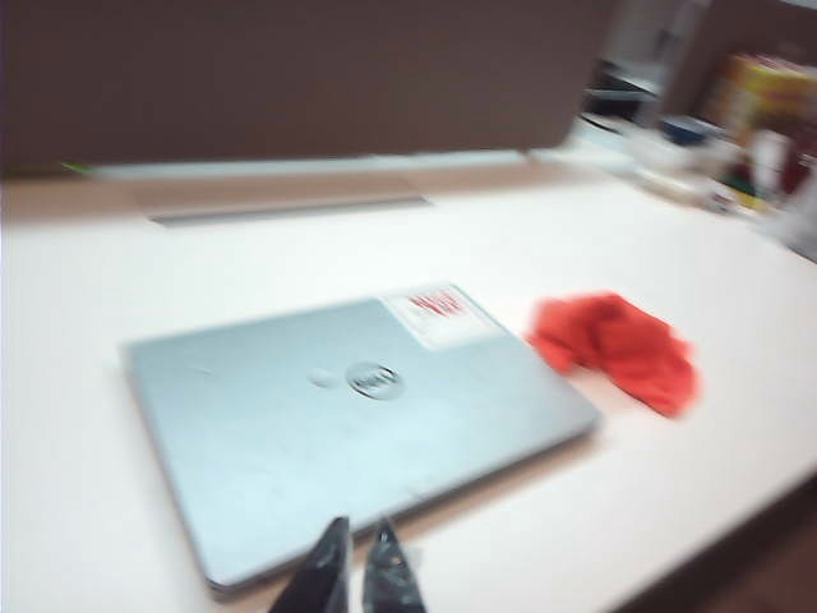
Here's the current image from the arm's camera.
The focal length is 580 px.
Tell me the distance from the viewpoint to the silver-grey laptop. Roughly is fine.
The depth is 0.44 meters.

What is the remaining forward travel for the fingers to reach the dark oval logo? Roughly is fine.
0.32 meters in the pointing direction.

How far left or right should I steer the arm to line up with the silver-grey laptop? Roughly is fine.
Probably 0.04 meters left.

